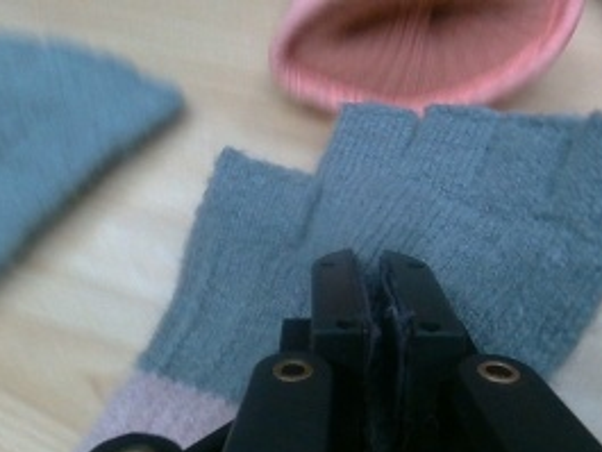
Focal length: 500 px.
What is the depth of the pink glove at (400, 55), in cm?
16.4
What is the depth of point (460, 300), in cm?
10.3
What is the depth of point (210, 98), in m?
0.189
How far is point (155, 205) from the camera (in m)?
0.163
